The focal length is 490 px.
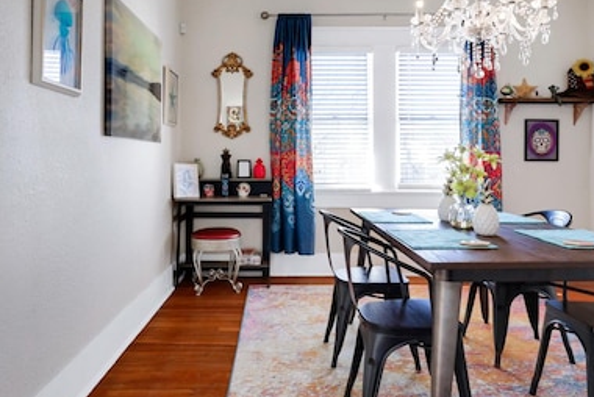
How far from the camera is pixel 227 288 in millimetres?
4442

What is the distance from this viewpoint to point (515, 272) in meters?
1.84

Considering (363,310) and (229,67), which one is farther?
(229,67)

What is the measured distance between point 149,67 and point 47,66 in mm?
1491

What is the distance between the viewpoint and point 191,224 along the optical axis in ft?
15.1

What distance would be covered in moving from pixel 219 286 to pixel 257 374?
188cm

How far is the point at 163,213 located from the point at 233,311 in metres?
1.02

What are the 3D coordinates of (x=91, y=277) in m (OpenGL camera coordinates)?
(-1.06, -0.40, -2.54)

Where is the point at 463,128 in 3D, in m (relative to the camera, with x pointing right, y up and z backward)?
(1.60, 0.68, -4.72)

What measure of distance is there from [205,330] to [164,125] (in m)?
1.71

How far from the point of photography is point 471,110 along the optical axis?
15.3 feet

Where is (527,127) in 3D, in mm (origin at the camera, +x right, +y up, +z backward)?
(2283, 716, -4881)

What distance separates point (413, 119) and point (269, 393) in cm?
323

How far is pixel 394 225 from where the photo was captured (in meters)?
2.73

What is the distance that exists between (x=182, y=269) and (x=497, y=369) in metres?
2.91

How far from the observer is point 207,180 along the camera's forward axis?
15.4 ft

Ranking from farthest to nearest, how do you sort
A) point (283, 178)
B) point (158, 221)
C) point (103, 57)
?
point (283, 178), point (158, 221), point (103, 57)

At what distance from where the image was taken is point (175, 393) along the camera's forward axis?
2.47 m

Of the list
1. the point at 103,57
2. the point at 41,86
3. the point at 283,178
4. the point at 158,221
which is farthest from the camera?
the point at 283,178

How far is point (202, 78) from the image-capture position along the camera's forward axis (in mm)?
4757

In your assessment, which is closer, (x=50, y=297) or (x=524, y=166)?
(x=50, y=297)

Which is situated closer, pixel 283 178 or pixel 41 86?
pixel 41 86

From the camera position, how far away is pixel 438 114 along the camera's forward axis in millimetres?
4866
